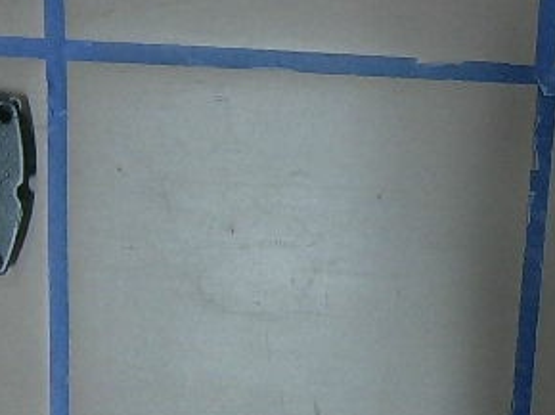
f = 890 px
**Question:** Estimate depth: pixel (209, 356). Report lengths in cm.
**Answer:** 46.9

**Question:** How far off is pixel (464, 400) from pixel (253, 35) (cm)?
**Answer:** 21.3

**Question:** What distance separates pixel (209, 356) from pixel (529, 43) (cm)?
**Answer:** 22.7

